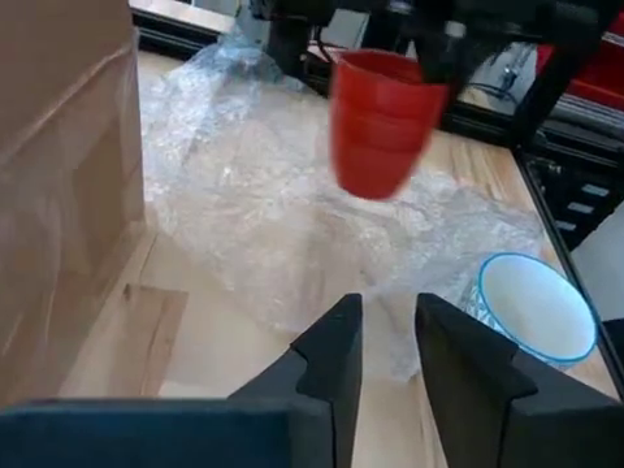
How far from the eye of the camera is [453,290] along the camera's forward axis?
40.0 centimetres

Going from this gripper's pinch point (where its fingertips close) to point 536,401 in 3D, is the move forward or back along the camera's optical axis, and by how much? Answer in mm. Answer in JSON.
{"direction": "back", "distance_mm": 54}

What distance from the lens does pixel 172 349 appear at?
1.007ft

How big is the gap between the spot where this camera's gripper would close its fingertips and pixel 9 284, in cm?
16.8

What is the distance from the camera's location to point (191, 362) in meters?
0.30

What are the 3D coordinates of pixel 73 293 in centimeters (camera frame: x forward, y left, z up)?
(25.9, 13.8, -3.5)

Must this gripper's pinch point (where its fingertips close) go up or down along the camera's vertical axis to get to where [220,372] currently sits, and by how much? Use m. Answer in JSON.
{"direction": "down", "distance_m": 0.077}

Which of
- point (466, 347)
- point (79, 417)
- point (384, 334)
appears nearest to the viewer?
point (79, 417)

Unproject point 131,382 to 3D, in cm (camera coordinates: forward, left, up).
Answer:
(28.6, 11.7, -9.8)

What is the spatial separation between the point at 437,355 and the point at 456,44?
259mm

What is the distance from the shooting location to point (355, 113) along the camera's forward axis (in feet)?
0.99

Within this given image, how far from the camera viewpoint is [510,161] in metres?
0.60

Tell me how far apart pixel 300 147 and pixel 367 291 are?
0.21 m

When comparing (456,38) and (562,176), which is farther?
(562,176)

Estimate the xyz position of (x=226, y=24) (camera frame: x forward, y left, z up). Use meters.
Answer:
(0.657, 0.128, 0.320)

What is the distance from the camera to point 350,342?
0.246 ft

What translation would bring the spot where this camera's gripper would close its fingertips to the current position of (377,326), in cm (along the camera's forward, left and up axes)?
(24.6, -3.6, -5.9)

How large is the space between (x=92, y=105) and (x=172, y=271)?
0.16 m

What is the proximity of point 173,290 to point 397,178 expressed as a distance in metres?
0.20

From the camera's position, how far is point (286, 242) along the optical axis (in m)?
0.40

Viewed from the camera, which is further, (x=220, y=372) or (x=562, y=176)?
(x=562, y=176)

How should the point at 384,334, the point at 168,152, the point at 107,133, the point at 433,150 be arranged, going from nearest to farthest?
the point at 107,133, the point at 384,334, the point at 168,152, the point at 433,150

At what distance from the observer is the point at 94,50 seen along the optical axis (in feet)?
0.69

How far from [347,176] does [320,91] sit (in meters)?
0.30

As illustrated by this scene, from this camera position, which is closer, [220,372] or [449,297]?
[220,372]

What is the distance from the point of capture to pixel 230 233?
39.0 cm

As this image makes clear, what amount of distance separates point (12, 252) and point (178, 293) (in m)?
0.16
